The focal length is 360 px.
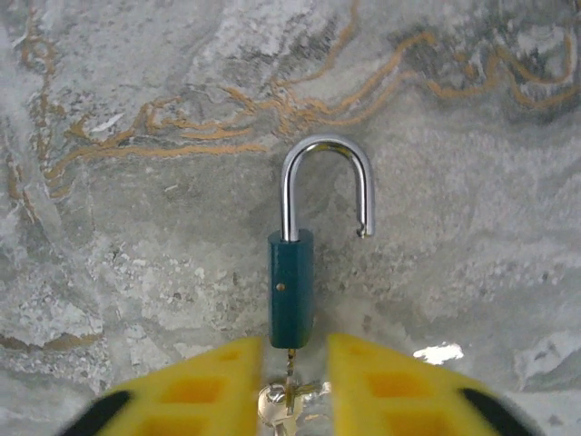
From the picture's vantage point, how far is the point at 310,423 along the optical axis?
4.07 inches

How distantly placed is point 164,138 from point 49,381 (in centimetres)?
8.5

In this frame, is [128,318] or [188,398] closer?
[188,398]

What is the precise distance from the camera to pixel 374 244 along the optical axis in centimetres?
9.7

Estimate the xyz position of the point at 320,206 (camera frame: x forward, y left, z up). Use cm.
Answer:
(9.7, -0.8, 0.3)

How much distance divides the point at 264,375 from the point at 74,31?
4.40 inches

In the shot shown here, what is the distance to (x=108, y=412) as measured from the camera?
0.192 feet

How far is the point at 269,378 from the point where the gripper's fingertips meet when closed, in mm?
17

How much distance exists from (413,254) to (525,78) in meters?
0.053

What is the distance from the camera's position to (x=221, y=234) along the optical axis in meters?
0.100

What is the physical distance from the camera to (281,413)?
0.104m

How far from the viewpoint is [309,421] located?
10.3cm

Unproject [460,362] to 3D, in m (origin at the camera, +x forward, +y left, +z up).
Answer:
(0.098, -0.047, -0.040)

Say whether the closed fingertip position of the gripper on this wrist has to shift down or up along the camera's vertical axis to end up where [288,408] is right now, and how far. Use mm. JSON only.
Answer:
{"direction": "down", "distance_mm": 20}

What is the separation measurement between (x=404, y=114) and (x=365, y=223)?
0.030 metres

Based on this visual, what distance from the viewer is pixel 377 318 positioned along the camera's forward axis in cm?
9.9

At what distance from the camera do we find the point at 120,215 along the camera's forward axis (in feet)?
0.336

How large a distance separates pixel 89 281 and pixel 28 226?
2.5 centimetres

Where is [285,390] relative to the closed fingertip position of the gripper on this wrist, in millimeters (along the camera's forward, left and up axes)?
(10, 3, -15)

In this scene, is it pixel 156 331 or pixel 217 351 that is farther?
pixel 156 331

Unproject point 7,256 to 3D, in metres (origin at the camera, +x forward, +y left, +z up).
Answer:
(0.107, 0.087, -0.012)

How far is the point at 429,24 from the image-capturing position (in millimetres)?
89

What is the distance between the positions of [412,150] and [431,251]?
0.090 feet

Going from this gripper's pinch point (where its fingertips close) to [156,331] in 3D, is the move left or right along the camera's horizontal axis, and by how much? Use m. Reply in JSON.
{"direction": "left", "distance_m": 0.041}
